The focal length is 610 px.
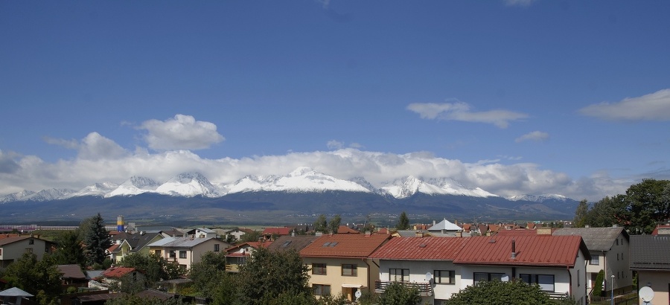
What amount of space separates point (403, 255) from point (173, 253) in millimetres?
42823

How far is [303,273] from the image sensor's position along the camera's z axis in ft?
131

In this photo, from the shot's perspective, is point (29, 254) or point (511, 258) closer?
point (511, 258)

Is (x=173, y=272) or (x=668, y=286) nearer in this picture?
(x=668, y=286)

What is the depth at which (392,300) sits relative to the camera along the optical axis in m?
32.2

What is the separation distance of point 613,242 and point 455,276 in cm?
1781

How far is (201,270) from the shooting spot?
58.2 meters

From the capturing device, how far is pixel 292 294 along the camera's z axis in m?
32.9

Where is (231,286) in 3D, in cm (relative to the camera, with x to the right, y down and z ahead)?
(-672, 875, 4000)

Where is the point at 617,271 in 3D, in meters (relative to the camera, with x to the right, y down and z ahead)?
(23.16, 9.80, 50.34)

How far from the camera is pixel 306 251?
48844mm

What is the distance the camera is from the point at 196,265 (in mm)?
60500

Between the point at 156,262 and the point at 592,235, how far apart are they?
4088cm

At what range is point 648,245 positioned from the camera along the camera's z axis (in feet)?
122

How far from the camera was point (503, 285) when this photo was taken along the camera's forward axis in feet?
93.6

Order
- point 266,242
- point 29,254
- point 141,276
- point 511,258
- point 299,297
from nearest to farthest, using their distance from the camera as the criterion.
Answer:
point 299,297, point 511,258, point 29,254, point 141,276, point 266,242

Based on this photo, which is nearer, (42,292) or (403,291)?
(403,291)

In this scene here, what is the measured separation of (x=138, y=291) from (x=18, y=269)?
8255 mm

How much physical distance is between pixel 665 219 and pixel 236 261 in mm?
45668

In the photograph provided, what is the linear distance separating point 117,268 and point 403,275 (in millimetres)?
35615

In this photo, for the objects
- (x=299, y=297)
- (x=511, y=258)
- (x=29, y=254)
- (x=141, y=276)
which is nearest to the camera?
(x=299, y=297)

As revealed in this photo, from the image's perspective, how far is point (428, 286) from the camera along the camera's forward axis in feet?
127

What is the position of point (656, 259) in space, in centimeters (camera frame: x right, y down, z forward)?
(1844, 617, 3525)
